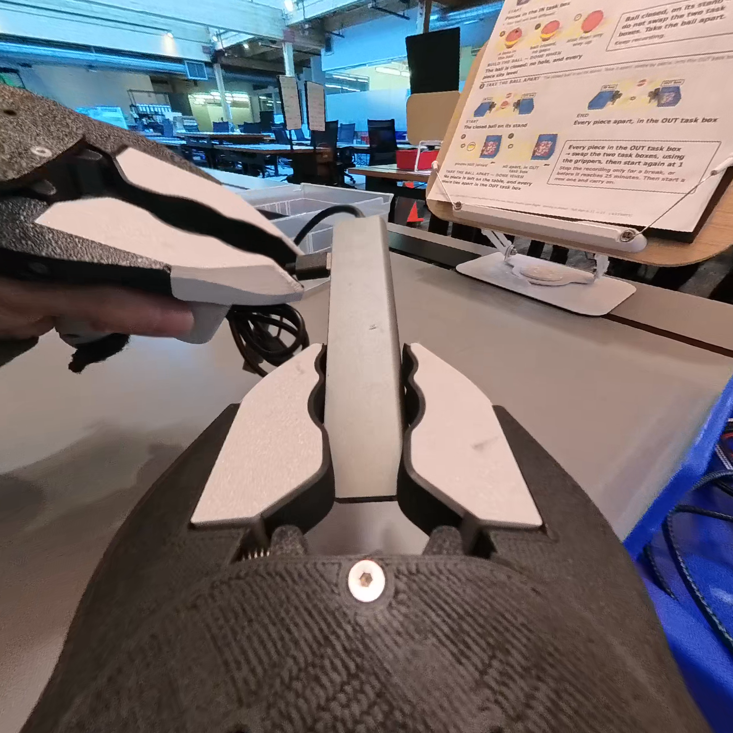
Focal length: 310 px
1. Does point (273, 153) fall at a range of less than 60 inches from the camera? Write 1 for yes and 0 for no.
0
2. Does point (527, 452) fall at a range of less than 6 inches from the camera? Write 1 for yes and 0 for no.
1
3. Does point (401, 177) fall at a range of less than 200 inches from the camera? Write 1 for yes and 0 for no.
1
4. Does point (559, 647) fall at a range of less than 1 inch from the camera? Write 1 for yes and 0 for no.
0
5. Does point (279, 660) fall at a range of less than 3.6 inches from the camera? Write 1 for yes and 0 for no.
1
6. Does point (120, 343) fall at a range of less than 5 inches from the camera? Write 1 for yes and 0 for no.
0
